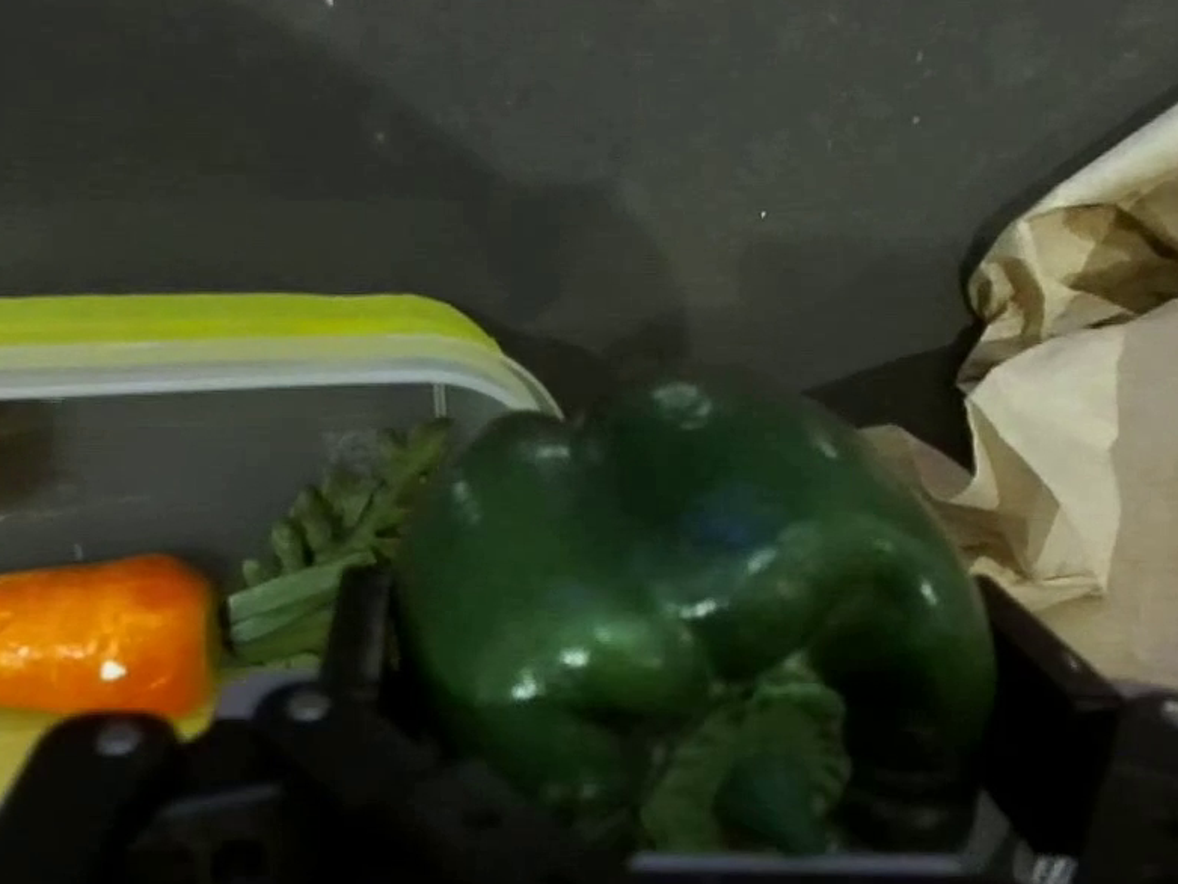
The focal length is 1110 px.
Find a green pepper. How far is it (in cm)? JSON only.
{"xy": [687, 598], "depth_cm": 12.3}
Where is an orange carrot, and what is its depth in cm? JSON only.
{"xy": [64, 640], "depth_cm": 26.2}
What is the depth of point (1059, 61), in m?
0.254
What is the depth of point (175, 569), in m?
0.276
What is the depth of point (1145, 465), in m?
0.238
